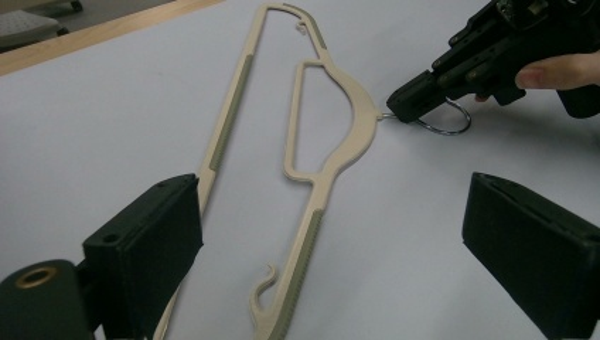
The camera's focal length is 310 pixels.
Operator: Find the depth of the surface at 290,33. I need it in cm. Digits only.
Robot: 35.1
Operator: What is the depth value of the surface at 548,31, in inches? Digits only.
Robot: 7.0
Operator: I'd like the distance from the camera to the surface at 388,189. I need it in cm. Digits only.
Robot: 21.2
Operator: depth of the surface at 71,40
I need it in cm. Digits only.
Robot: 37.2
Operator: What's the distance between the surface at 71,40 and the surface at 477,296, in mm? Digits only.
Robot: 486
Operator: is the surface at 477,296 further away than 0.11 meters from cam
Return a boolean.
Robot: true
